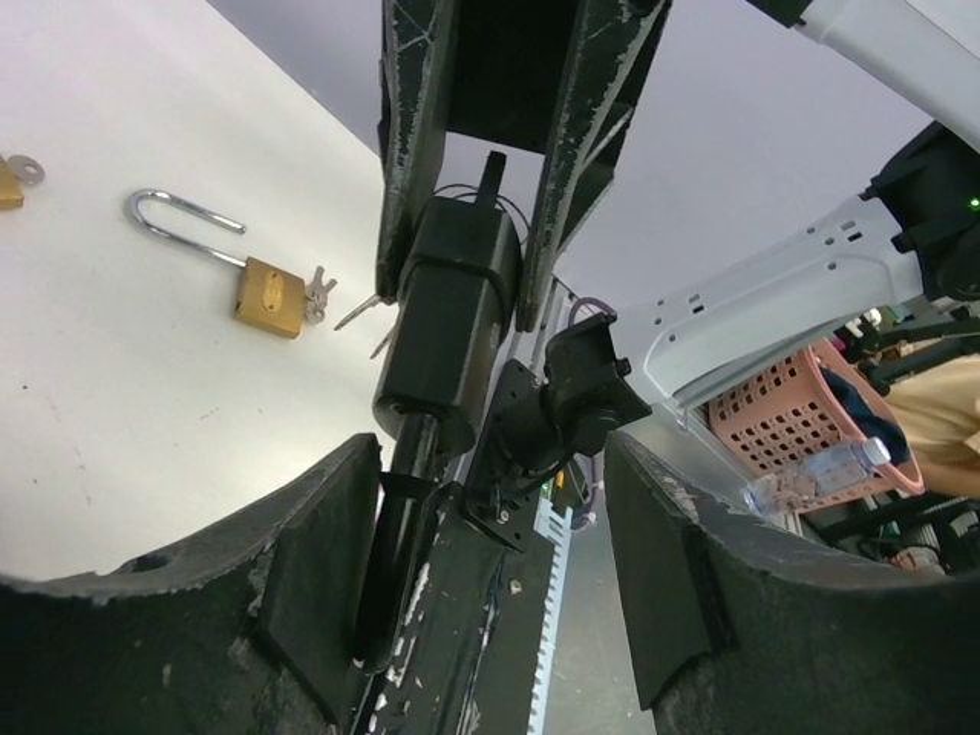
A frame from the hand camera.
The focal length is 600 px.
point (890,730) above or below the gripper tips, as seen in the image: Below.
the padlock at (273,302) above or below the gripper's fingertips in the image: Above.
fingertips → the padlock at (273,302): 0.328 meters.
